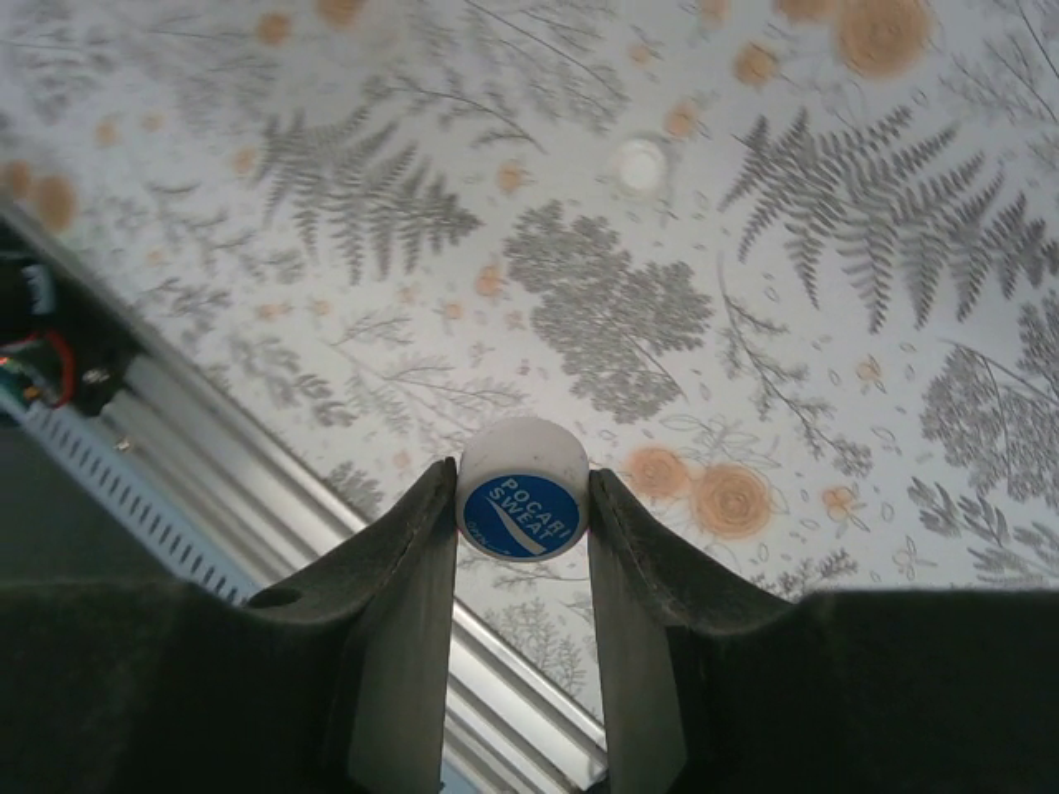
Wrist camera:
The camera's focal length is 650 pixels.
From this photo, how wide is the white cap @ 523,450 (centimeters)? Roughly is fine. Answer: 3 centimeters.
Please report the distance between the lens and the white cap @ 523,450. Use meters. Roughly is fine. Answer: 0.13 meters.
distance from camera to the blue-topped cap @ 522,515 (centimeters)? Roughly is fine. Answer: 14 centimeters.
